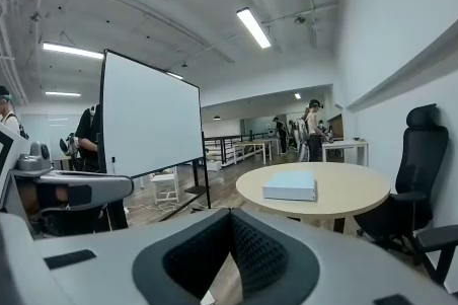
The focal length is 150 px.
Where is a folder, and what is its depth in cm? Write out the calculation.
Position in the image: (291, 184)
Endpoints: (262, 185), (315, 185)
Size in pixels = 315 - 262 = 53 px
Actual size ~ 25.0 cm
Distance = focal length * actual size / size in pixels = 150 * 25.0 / 53 = 70.8 cm
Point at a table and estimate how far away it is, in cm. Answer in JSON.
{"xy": [347, 182], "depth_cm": 75.1}
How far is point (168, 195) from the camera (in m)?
2.613
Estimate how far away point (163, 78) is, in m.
1.357
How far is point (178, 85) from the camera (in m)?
1.549
